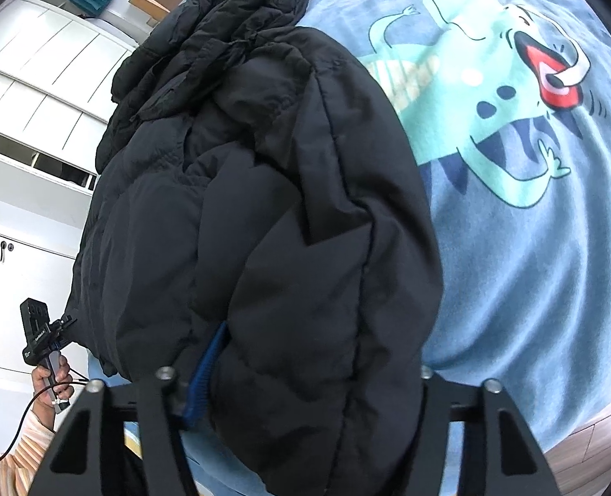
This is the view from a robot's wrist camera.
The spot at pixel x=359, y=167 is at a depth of 0.088 m.
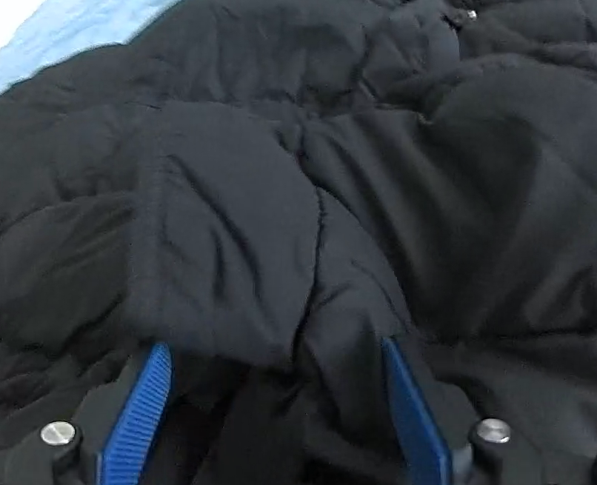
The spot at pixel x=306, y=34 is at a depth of 0.272 m.
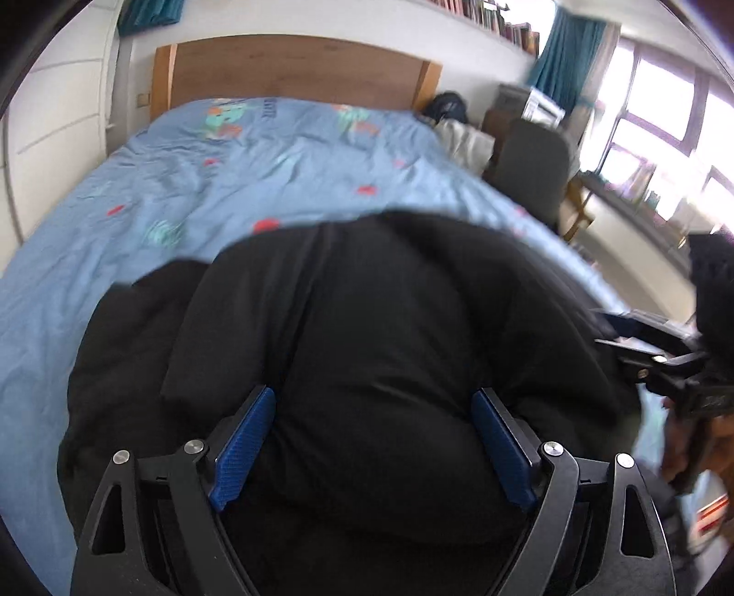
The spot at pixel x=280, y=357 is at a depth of 0.116 m.
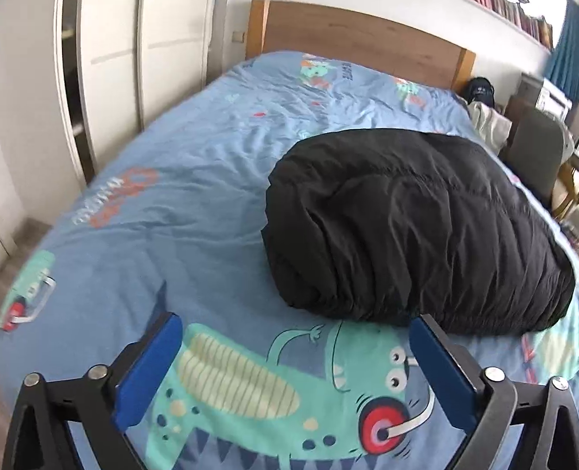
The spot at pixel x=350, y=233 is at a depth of 0.274 m.
